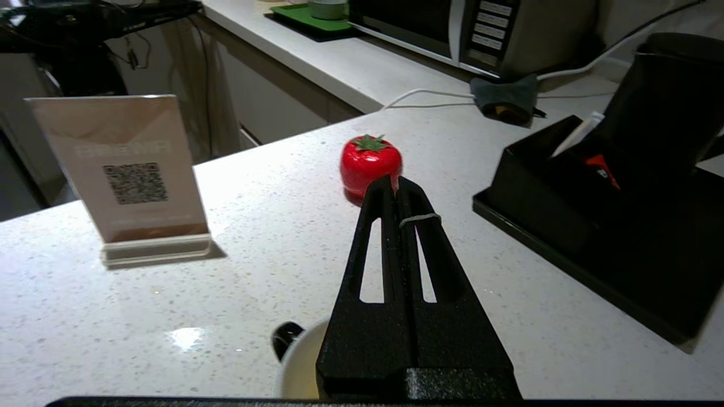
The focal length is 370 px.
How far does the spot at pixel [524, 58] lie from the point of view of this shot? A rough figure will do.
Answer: 71 cm
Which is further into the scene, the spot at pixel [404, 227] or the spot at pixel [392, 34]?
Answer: the spot at pixel [392, 34]
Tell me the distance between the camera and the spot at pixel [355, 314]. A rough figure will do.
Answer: 8 cm
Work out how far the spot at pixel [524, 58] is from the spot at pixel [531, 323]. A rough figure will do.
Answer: 57 cm
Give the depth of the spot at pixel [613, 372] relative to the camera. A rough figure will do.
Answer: 31 cm
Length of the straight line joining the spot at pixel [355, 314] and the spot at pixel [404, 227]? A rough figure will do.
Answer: 3 cm
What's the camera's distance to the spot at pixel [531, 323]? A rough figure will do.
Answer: 34 cm
